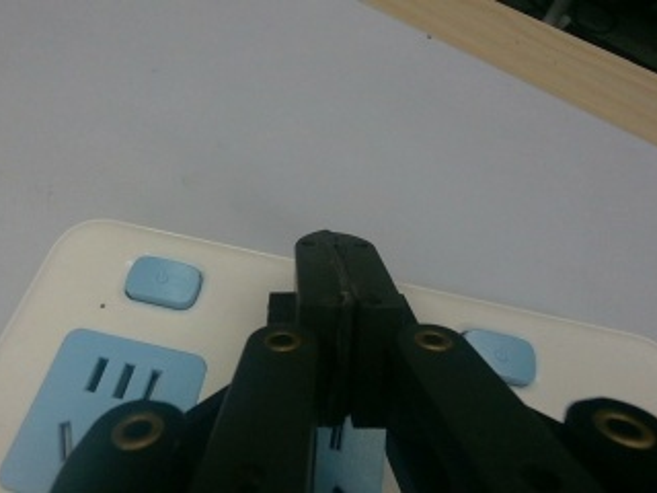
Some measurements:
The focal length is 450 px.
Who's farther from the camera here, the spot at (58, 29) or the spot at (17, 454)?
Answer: spot at (58, 29)
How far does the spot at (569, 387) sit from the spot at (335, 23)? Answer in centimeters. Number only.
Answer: 19.8
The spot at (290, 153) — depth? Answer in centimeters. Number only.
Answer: 18.0
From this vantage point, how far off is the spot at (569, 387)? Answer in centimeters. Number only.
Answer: 11.2
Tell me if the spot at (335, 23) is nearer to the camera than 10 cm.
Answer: No.
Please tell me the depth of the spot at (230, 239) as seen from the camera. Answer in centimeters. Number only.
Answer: 15.5
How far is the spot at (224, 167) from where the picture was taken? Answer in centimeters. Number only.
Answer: 17.1
